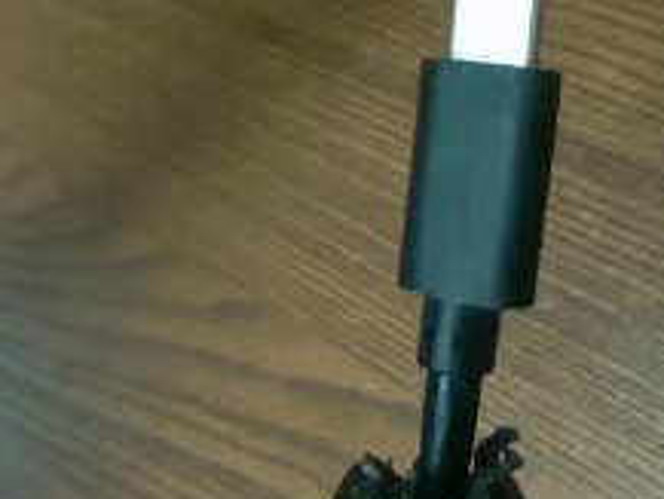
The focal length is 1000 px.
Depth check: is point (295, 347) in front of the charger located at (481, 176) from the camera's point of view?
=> no
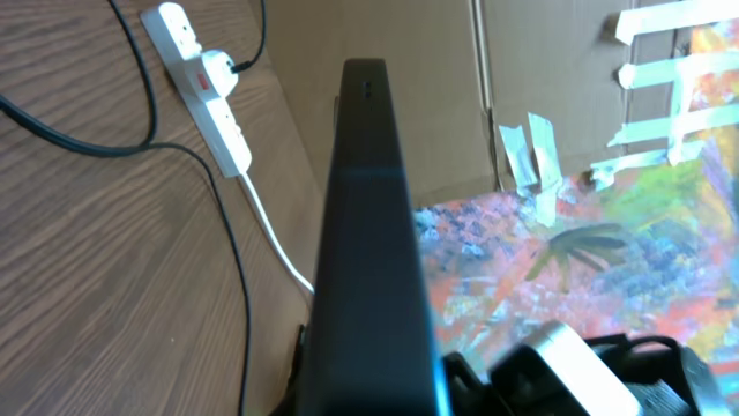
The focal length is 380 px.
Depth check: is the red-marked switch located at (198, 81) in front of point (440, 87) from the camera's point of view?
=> yes
